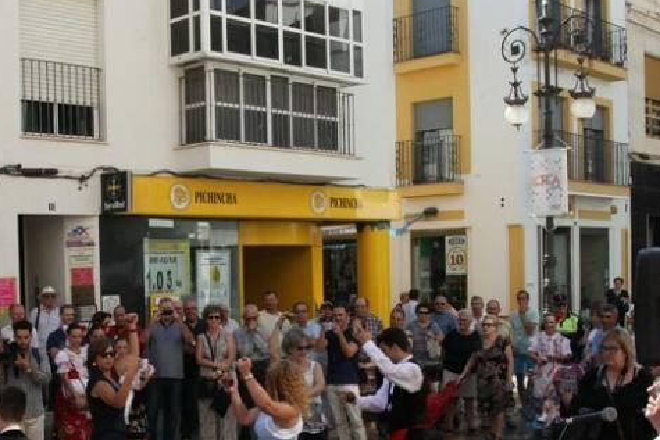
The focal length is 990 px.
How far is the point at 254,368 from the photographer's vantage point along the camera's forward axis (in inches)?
481

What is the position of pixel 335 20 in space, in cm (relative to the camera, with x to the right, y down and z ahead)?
(6, -359, 1844)

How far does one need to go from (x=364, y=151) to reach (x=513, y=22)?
25.5ft

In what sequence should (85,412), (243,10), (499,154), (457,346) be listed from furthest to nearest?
(499,154)
(243,10)
(457,346)
(85,412)

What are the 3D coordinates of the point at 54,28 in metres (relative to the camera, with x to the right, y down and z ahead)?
(-4.18, -2.91, 14.97)

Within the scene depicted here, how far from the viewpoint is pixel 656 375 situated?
7.36 metres

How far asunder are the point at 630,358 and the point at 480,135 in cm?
1907

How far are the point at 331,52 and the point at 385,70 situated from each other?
1.87 m

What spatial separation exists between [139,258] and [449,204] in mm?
12678

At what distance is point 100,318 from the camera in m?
11.7

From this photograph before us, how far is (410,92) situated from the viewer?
2732cm

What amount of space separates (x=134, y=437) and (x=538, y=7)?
18488 millimetres

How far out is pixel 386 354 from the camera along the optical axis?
7.98 metres

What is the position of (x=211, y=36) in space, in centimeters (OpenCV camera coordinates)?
(-191, -293, 1608)

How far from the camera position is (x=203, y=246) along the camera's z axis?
652 inches

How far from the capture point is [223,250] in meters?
17.0

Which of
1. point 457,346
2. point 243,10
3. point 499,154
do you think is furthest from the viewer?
point 499,154

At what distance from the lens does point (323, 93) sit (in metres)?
18.3

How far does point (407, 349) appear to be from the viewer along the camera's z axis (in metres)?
7.97

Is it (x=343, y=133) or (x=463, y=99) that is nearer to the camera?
(x=343, y=133)

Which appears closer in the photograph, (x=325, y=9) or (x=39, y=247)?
(x=39, y=247)

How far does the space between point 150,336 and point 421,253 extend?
15958 mm
